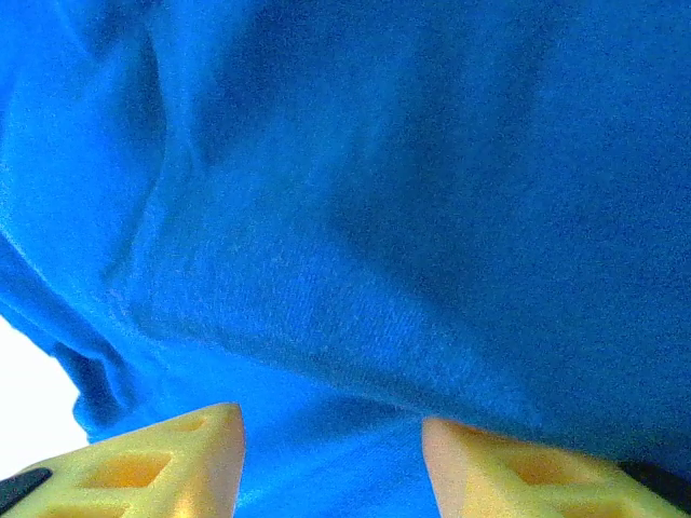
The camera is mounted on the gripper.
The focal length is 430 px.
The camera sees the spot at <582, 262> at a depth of 6.8 cm.
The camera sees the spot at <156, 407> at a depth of 18.2 cm.
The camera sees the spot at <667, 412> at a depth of 6.4 cm.
